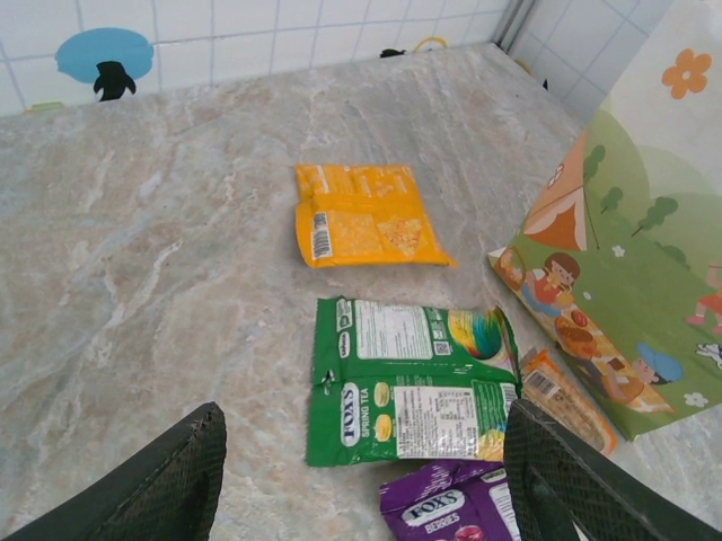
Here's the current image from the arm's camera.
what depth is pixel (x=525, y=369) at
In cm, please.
Measured from the camera, pixel (x=525, y=369) is 38.0 cm away.
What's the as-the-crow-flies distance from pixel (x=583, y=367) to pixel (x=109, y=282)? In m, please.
In the real scene, pixel (x=583, y=367) and pixel (x=109, y=282) are separated by 0.394 m, point to point.
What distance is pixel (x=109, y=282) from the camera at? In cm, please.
Looking through the camera, pixel (x=109, y=282) is about 34.1 cm away.
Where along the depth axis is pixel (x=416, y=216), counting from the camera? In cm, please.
Looking through the camera, pixel (x=416, y=216) is about 42.4 cm away.
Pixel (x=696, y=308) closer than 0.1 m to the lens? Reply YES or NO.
NO
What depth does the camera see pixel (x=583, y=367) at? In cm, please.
The distance from the camera to pixel (x=583, y=367) is 37.6 cm.
